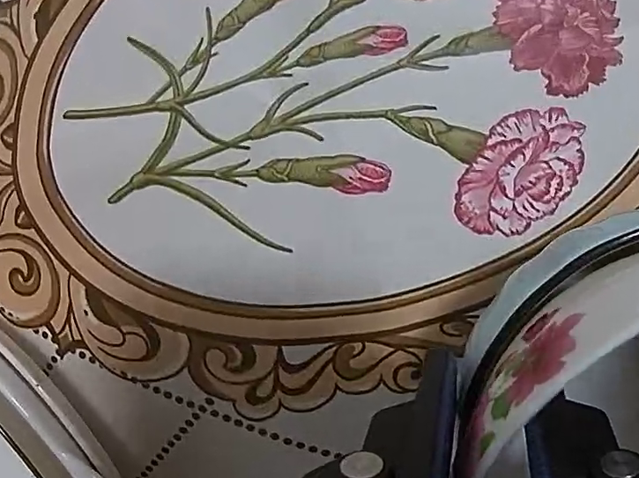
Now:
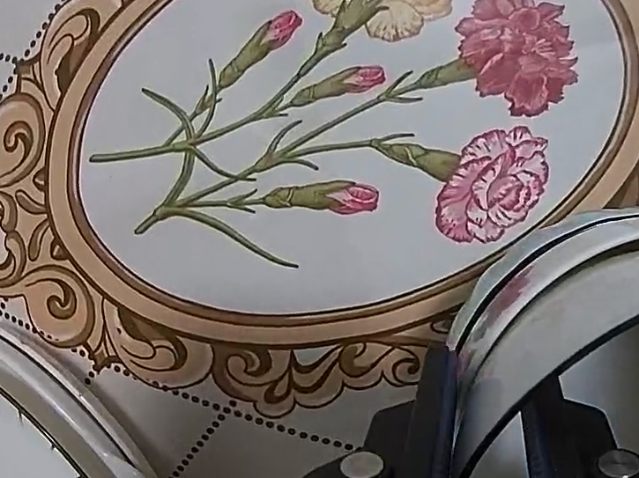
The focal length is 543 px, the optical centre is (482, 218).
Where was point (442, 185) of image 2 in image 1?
[465, 168]
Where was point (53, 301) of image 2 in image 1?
[15, 274]
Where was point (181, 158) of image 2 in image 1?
[165, 119]
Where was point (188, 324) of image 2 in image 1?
[163, 310]
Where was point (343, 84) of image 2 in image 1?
[358, 44]
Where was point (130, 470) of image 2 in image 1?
[87, 470]
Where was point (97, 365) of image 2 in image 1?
[61, 350]
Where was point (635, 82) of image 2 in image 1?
out of view
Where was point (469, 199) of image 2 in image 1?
[494, 186]
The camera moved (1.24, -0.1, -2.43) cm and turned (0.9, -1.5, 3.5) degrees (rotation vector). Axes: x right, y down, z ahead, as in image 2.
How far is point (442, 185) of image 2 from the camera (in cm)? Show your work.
In image 1: (465, 168)
Lens distortion: small
With the camera's turn undone = (465, 168) rotated by (-0.9, 1.5, -3.5) degrees = (476, 177)
Shift in x = 476 - 442 = 34 px
Pixels from centre = 476 - 482 = -6 px
Depth = (focal length × move right - pixels from centre × move ahead) / shift = (543 × 1.24 - (-6) × (-2.43)) / 34 = (673.32 - 14.58) / 34 = 658.74 / 34 = 19.4 cm
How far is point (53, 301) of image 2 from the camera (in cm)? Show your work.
In image 1: (15, 274)
Lens distortion: too large to triangulate
Estimated depth ≈ 17.6 cm
